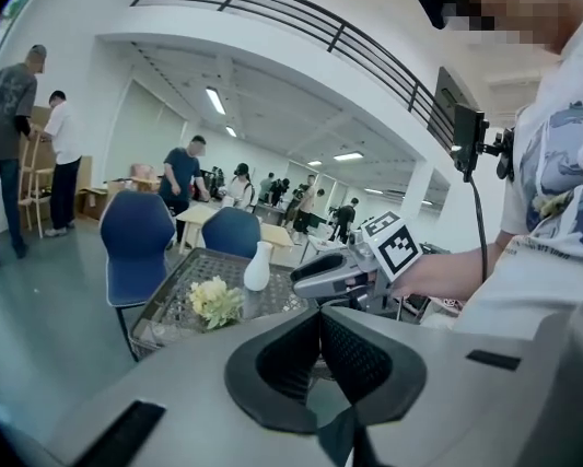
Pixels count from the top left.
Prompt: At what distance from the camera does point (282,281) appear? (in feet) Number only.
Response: 2.8

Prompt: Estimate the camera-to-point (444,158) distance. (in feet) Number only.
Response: 6.9

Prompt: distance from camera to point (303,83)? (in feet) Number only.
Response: 5.2

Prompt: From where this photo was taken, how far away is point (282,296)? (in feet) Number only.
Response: 2.3

